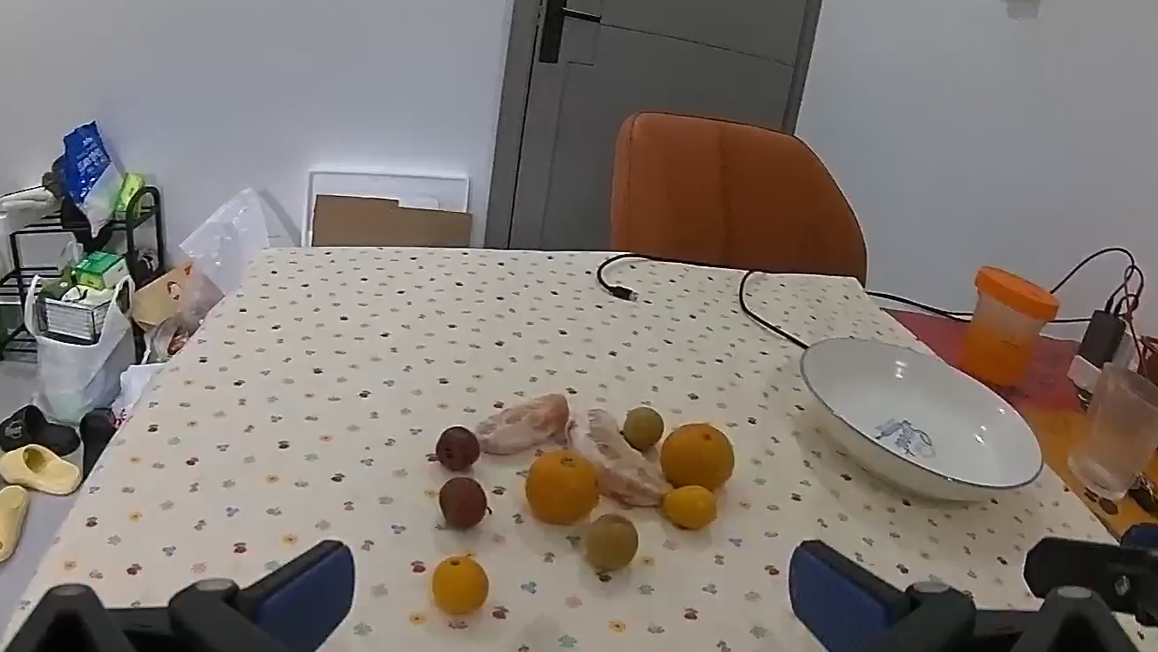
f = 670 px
### Coming at the orange cup from the side opposite the small orange @ column 560, row 487: is that the left or right in the camera image?
A. left
B. right
B.

### If the white bowl @ column 901, row 411 must end up exactly halfway across the photo, which way does it travel, left or right?
A. left
B. right
A.

### If pixel size alone were used to judge real size, would that method overestimate or underestimate the orange cup relative to the small orange @ column 560, row 487?
A. overestimate
B. underestimate
B.

### Swiping on a touchscreen showing this image from the small orange @ column 560, row 487 straight over to the orange cup, would the swipe go right or left?
A. right
B. left
A.

### In a 1x2 grid whose cells are indexed by increasing x, which cell contains the flower-print cloth @ column 297, row 419, column 1 or column 0?
A. column 1
B. column 0
B.

### Which of the orange cup or the small orange @ column 560, row 487 would a ball rolled straight from the camera at constant speed hit first, if aimed at each in turn?
A. the orange cup
B. the small orange
B.

